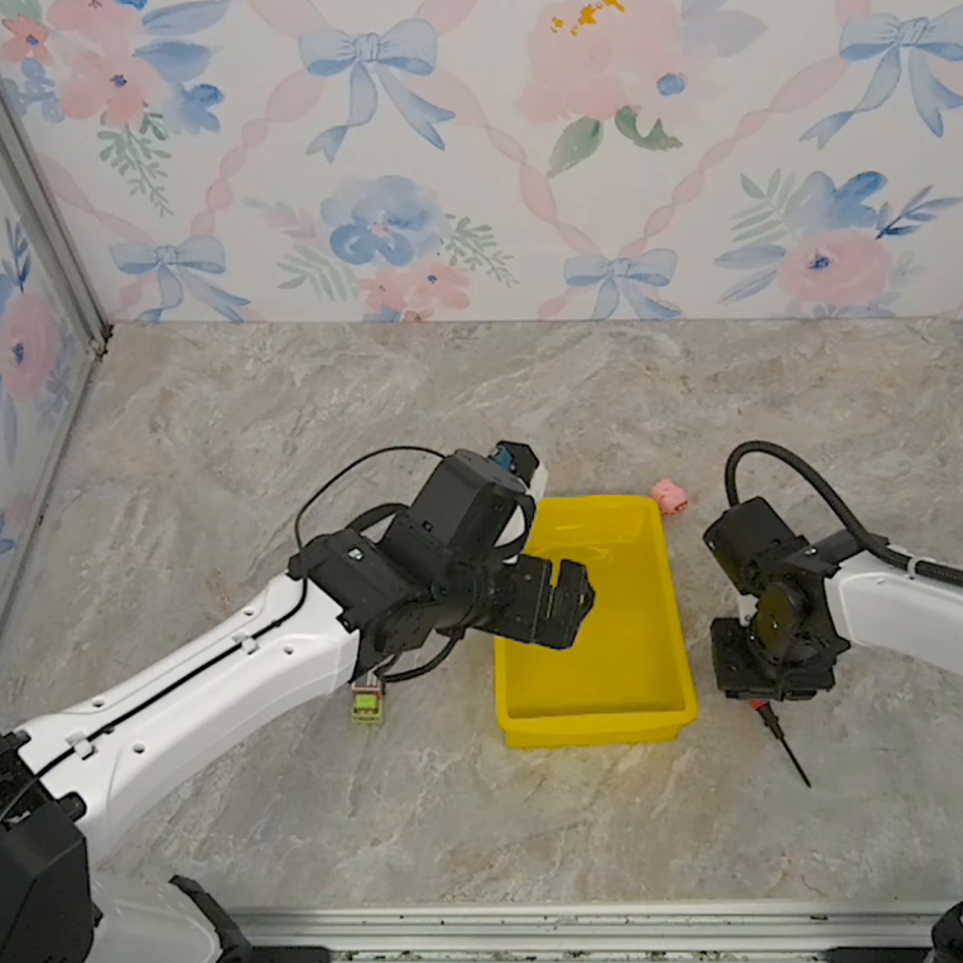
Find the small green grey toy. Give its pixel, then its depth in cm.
(369, 692), 88.9 cm
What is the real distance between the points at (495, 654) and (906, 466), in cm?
55.0
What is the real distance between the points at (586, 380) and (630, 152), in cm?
27.9
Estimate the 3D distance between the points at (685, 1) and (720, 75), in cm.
8.9
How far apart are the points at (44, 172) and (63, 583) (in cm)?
46.8
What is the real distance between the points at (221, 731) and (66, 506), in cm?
66.4
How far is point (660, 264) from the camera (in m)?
1.180
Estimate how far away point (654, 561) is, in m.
0.936
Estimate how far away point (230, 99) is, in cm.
101.3
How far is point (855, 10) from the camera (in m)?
0.937
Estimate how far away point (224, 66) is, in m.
0.986
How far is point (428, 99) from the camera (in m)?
1.014
